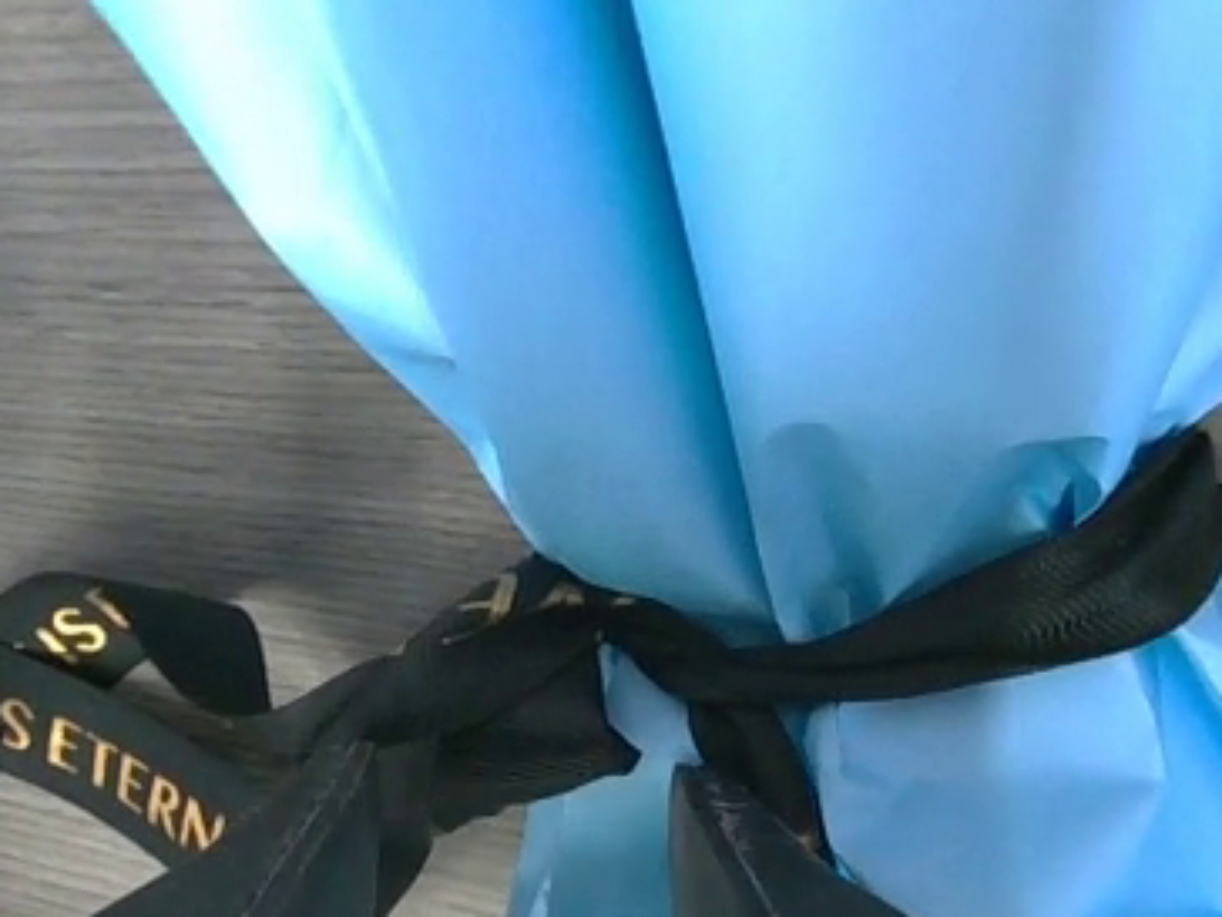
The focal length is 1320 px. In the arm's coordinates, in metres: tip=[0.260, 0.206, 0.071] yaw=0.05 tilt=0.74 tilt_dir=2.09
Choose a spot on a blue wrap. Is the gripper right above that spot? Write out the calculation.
Blue wrap: pixel (800, 193)
Where the gripper would land: (517, 795)
Gap right in the picture ≈ 0.032 m
Gap up in the picture ≈ 0.062 m
Picture right, in the arm's axes = (cos(yaw), sin(yaw)) = (cos(0.05), sin(0.05)) = (0.999, 0.050)
Picture up, in the arm's axes = (-sin(yaw), cos(yaw)) = (-0.050, 0.999)
Move = gap right × picture right + gap up × picture up = 0.032 × (0.999, 0.050) + 0.062 × (-0.050, 0.999) = (0.029, 0.064) m
New position = tip + move = (0.260, 0.206) + (0.029, 0.064) = (0.289, 0.270) m
Length of the move = √(0.029² + 0.064²) = 0.070 m
Lined up (within 0.02 m)? 0.070 ≥ 0.02, so no
